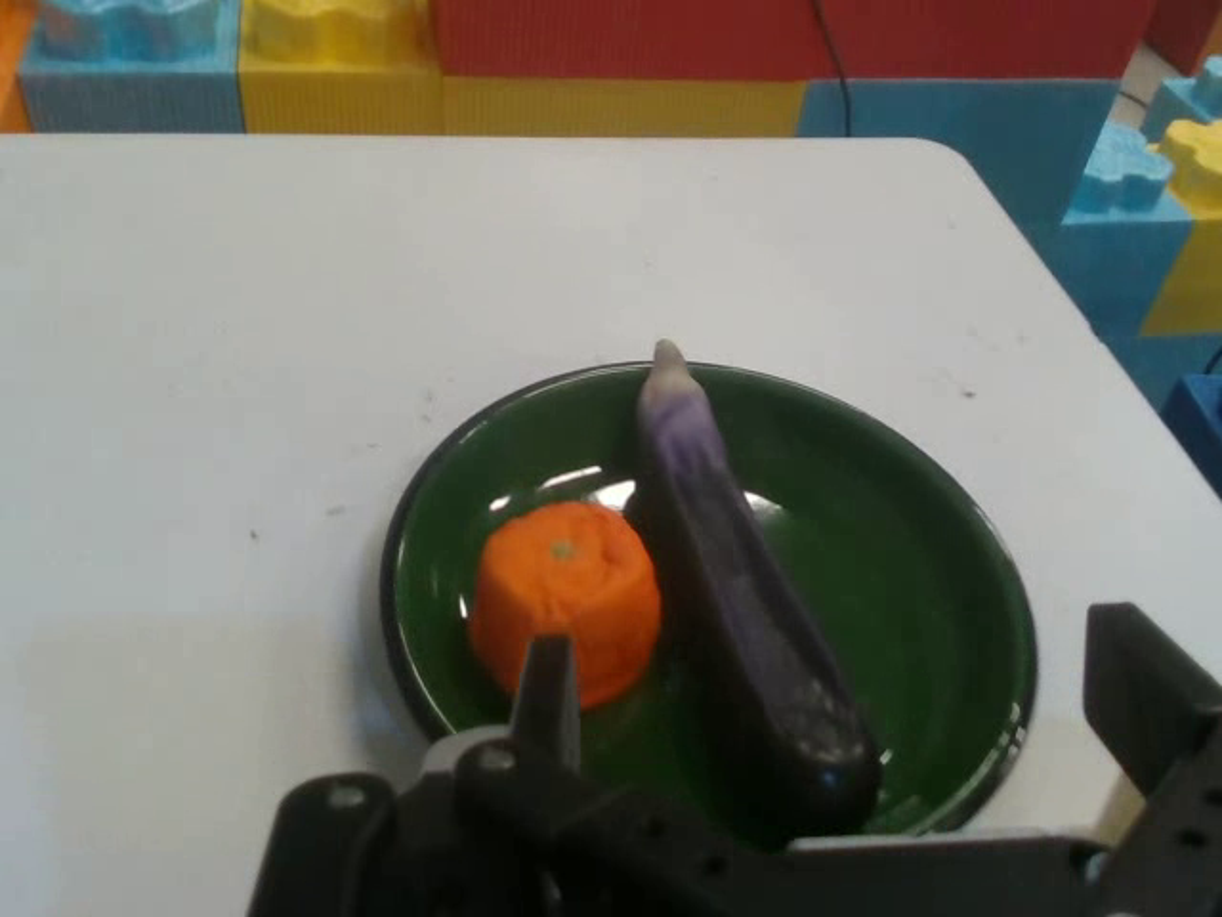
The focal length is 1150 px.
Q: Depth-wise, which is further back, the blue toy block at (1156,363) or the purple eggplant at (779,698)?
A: the blue toy block
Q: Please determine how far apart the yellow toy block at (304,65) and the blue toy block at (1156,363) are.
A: 37.2 in
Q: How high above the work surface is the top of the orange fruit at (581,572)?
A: 2.0 in
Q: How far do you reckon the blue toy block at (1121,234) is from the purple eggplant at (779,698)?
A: 37.5 in
